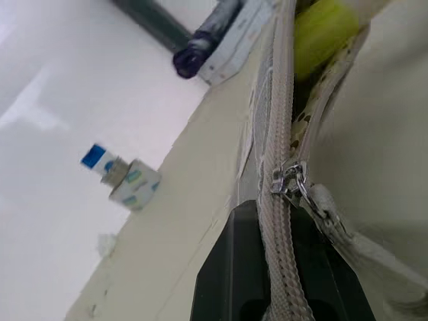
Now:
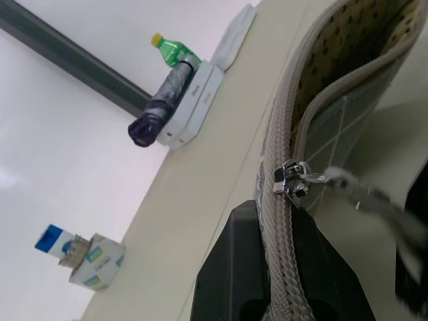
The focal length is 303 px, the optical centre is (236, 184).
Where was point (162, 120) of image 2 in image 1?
[206, 53]
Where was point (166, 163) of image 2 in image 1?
[205, 99]
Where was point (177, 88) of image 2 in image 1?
[223, 21]
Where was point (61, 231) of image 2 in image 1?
[104, 151]
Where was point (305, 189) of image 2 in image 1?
on the gripper
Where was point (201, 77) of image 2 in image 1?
[248, 11]
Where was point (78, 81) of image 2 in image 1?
[123, 13]
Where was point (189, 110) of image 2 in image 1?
[234, 44]
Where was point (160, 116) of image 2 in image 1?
[204, 48]
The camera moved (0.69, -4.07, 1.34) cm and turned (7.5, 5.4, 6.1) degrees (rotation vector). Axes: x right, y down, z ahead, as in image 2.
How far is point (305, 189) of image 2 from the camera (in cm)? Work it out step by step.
Same point in image 1: it moves with the camera, so can't triangulate
Depth: about 7.0 cm
